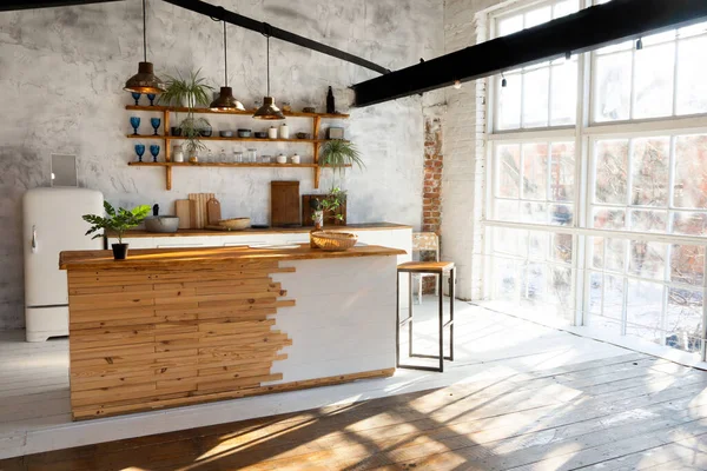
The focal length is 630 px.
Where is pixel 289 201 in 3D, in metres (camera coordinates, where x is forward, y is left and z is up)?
(7.66, 0.78, 0.41)

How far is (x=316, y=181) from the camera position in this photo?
7.81 metres

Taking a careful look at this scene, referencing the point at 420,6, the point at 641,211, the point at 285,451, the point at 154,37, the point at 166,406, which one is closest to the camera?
the point at 285,451

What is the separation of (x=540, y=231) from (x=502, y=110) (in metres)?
1.63

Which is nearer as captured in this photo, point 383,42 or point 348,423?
point 348,423

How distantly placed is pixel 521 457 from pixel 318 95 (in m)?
5.35

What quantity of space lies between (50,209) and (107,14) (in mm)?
2254

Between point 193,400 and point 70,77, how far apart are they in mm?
4083

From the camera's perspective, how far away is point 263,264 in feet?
14.8

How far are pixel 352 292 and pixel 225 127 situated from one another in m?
3.43

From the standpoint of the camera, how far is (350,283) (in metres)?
4.80

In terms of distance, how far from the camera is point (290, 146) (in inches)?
304

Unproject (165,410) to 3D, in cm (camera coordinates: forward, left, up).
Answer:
(427, 128, -119)

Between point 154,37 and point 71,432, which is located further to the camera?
point 154,37

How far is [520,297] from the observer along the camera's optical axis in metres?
7.45

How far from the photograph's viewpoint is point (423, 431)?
3.94 meters

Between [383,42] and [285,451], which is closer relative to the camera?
[285,451]

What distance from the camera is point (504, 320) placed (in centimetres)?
686

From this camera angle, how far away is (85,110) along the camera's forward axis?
22.1 ft

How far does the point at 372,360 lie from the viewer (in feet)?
16.2

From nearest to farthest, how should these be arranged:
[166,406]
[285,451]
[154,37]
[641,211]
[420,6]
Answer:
1. [285,451]
2. [166,406]
3. [641,211]
4. [154,37]
5. [420,6]

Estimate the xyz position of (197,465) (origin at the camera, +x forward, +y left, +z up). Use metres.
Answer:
(3.46, 0.86, -1.27)

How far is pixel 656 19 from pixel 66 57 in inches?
222
